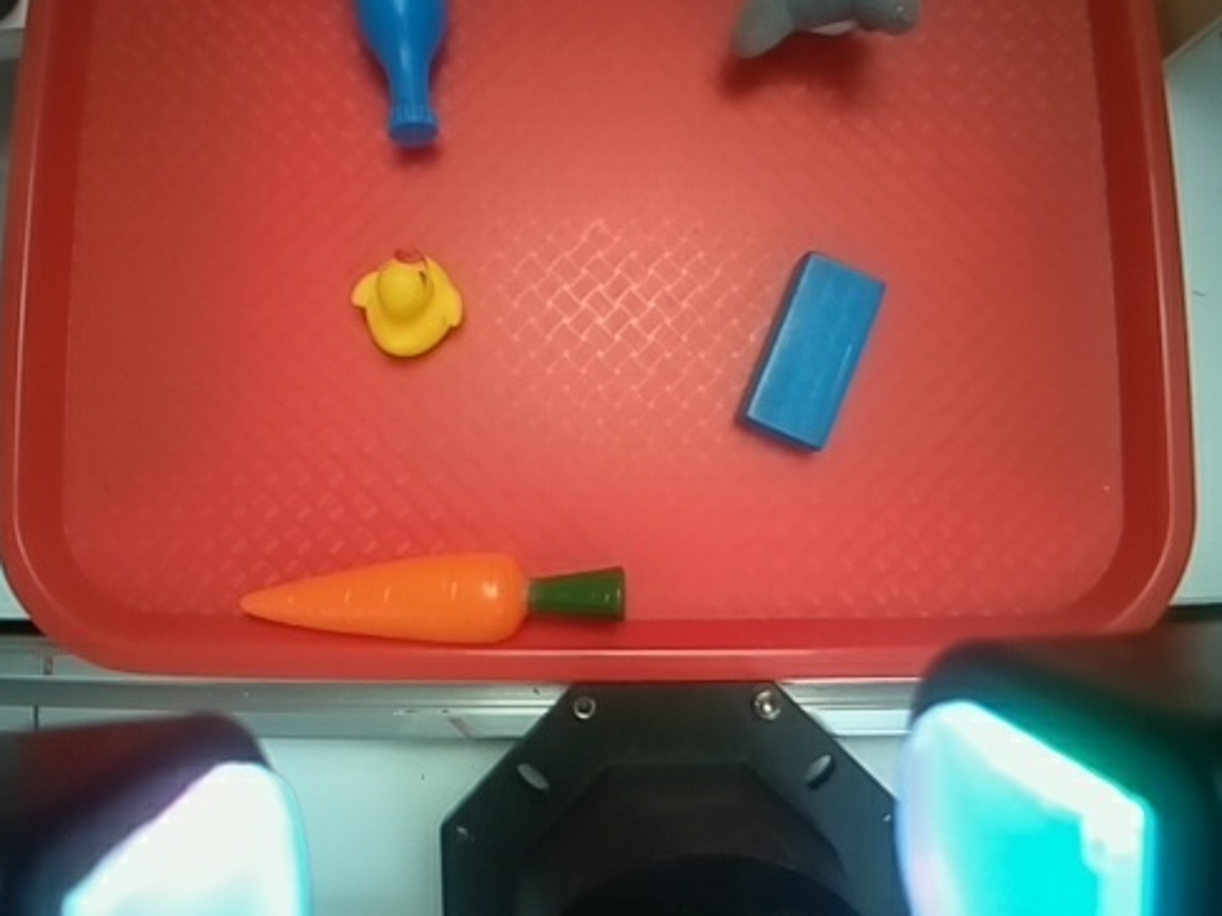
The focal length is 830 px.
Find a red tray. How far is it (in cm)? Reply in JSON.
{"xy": [1152, 360], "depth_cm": 28.2}
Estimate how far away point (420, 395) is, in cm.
28.6
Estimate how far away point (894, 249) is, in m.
0.291
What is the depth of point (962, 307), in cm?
29.0
